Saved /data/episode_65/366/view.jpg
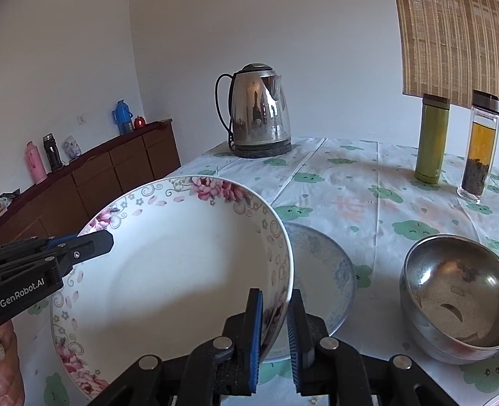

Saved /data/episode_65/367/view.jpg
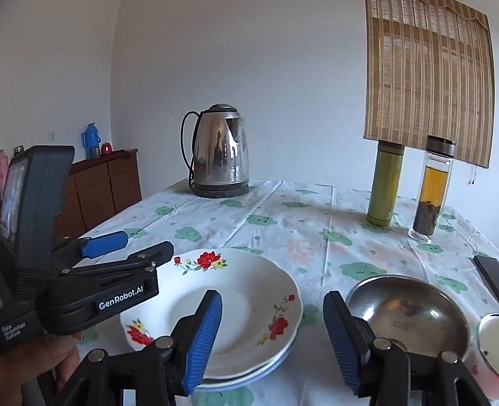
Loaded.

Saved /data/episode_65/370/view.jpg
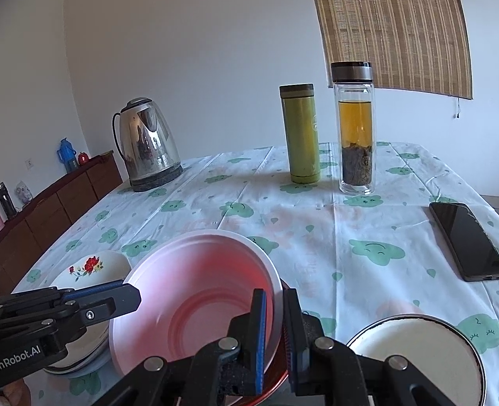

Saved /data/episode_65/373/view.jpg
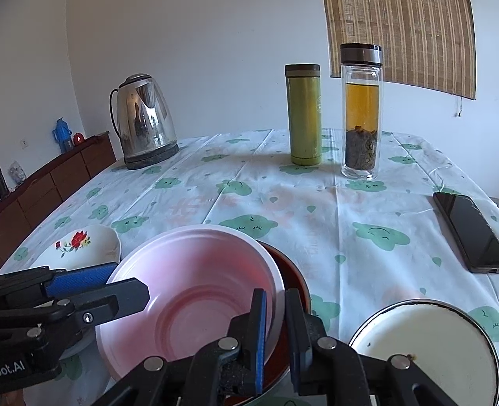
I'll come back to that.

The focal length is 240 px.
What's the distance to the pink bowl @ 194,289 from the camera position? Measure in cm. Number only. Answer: 16.9
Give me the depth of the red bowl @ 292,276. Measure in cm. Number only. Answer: 13.8
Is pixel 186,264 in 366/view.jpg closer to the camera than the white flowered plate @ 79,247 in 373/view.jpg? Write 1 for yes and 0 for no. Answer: 1
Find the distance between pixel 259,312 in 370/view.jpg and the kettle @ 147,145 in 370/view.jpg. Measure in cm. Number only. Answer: 59.1
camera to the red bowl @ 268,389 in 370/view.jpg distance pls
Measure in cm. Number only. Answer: 9.2
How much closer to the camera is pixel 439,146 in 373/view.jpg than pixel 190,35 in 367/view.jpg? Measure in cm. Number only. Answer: 35.8
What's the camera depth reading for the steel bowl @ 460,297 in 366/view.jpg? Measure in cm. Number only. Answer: 14.1
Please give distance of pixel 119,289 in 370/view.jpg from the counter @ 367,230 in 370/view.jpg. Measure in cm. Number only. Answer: 28.1
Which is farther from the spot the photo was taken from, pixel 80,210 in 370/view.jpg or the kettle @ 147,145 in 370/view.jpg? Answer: pixel 80,210 in 370/view.jpg
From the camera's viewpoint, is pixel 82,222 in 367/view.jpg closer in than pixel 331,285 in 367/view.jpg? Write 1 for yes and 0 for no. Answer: 0
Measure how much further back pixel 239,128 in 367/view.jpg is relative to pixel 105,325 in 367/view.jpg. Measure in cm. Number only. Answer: 38.8
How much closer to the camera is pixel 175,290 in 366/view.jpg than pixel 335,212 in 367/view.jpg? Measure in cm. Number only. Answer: 37.8
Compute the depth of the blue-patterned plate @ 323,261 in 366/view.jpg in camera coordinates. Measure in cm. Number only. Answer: 23.4
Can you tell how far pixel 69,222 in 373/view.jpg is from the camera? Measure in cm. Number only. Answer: 39.2
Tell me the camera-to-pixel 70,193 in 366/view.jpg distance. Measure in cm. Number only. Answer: 147.0
